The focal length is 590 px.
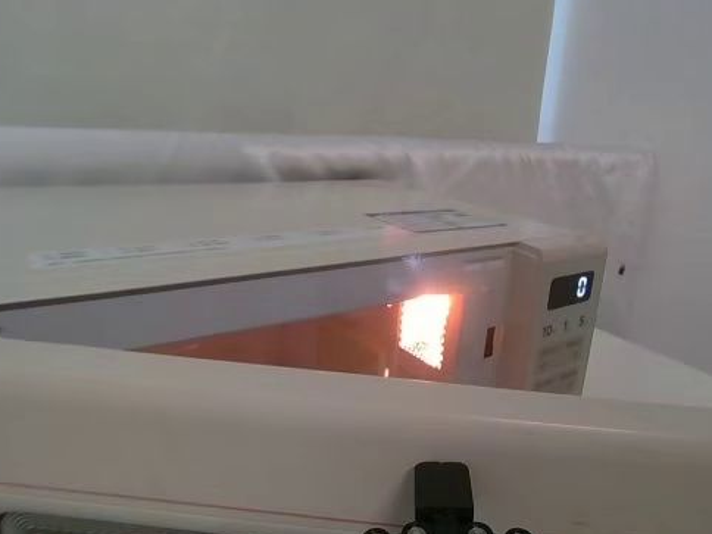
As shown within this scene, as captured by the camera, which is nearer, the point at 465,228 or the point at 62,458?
the point at 62,458

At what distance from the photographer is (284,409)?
0.167m

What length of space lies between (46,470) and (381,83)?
0.699m

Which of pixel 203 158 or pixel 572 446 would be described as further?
pixel 203 158

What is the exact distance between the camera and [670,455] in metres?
0.161

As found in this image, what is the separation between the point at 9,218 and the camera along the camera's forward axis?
36.3 cm

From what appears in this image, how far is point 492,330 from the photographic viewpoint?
40.6cm

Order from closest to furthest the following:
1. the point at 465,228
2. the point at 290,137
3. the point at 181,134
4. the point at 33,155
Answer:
the point at 465,228 → the point at 33,155 → the point at 181,134 → the point at 290,137

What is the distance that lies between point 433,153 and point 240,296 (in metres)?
0.467

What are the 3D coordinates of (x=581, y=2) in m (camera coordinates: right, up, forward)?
(0.390, 0.459, 0.976)

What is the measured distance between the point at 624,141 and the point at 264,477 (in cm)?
96.6

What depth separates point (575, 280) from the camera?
40.5cm

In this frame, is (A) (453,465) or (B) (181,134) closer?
(A) (453,465)

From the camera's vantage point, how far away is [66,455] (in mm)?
172

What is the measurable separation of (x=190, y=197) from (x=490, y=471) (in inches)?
14.41

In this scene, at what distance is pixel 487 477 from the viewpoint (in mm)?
165

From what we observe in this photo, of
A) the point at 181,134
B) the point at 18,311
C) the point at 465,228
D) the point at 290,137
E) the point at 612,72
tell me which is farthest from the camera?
the point at 612,72

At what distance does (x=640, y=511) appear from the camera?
0.164m

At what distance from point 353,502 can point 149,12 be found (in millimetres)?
571

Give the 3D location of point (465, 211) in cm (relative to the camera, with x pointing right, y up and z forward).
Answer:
(9.2, 4.7, 48.6)

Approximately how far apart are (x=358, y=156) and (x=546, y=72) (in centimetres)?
54.9

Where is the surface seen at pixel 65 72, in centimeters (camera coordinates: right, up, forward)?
(-27.0, 18.2, 56.8)

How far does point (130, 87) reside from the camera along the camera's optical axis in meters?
0.604
